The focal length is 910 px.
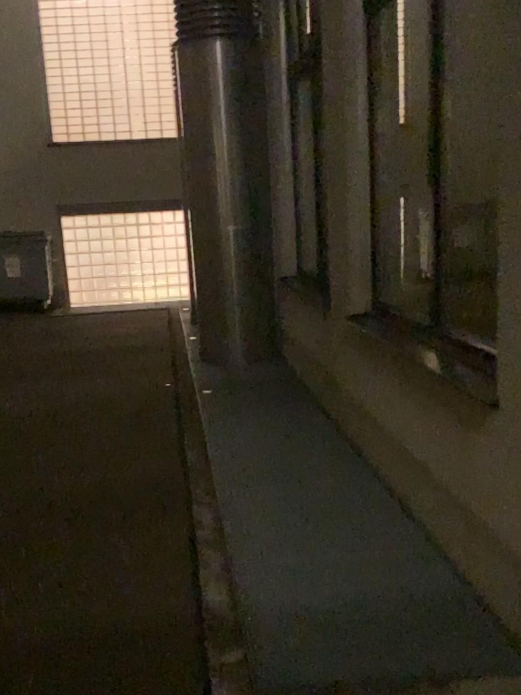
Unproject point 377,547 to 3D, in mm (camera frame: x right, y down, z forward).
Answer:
(525, 893, 4018)

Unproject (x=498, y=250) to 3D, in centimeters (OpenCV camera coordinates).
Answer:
(81, -33, 313)

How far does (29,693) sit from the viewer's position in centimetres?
298

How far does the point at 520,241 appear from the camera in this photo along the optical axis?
2947 mm

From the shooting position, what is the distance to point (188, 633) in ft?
10.9

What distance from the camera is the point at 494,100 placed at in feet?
14.6

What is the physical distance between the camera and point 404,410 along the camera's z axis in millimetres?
4428

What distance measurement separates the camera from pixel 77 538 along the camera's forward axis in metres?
4.38

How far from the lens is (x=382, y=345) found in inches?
192

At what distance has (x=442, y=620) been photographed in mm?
3279

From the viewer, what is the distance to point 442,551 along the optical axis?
3.89 metres

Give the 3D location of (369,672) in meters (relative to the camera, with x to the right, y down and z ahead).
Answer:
(0.36, 1.07, 2.95)
